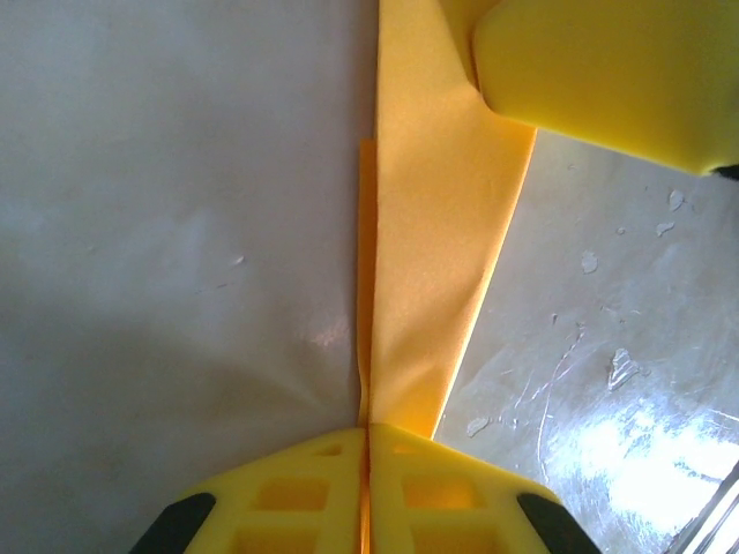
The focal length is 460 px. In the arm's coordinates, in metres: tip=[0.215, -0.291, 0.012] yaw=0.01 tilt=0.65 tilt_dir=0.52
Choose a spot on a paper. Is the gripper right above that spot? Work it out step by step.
Paper: at (427, 231)
Going straight down, the gripper lands at: (364, 445)
Error right in the picture: about 0.009 m
Error up in the picture: about 0.045 m
Picture right, in the arm's axes = (cos(yaw), sin(yaw)) = (cos(0.01), sin(0.01)) = (1.000, 0.010)
Picture up, in the arm's axes = (-sin(yaw), cos(yaw)) = (-0.010, 1.000)
Move = error right * picture right + error up * picture up = 0.009 * (1.000, 0.010) + 0.045 * (-0.010, 1.000) = (0.009, 0.045) m
New position = tip + move = (0.215, -0.291) + (0.009, 0.045) = (0.224, -0.246) m
Length of the move = sqrt(0.009^2 + 0.045^2) = 0.046 m
Lined up (within 0.02 m)? 0.046 >= 0.02, so no
